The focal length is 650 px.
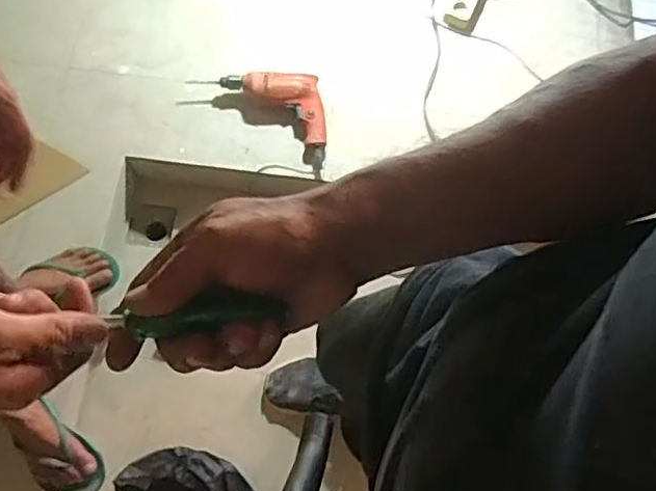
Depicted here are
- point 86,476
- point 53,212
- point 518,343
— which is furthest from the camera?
point 53,212

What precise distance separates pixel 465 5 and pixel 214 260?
1332 mm

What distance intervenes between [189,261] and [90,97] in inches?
46.02

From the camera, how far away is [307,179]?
1.38 metres

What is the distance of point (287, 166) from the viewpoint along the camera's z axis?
4.582 ft

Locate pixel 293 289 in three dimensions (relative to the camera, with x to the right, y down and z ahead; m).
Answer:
(-0.020, 0.025, 0.380)

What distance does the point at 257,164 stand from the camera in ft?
4.55

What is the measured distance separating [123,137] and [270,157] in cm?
32.2

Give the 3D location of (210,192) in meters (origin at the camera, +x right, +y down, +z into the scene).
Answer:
(-0.263, -0.120, 1.442)

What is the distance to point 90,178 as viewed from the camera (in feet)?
4.47

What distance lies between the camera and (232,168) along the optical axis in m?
1.38

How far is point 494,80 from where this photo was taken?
1625 millimetres

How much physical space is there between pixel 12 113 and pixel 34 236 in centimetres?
93.0

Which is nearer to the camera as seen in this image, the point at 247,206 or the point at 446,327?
the point at 247,206

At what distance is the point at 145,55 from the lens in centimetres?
147.2

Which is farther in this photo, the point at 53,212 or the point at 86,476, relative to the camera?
the point at 53,212

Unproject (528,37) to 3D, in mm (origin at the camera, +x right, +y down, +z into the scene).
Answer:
(483, -503, 1547)

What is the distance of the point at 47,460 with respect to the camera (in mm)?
1159

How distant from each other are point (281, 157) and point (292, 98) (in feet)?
0.43

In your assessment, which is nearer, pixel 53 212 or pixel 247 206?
pixel 247 206

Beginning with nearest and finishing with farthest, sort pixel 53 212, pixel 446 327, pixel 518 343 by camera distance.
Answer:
1. pixel 518 343
2. pixel 446 327
3. pixel 53 212

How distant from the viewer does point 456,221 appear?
1.300ft

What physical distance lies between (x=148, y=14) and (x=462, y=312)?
130.5cm
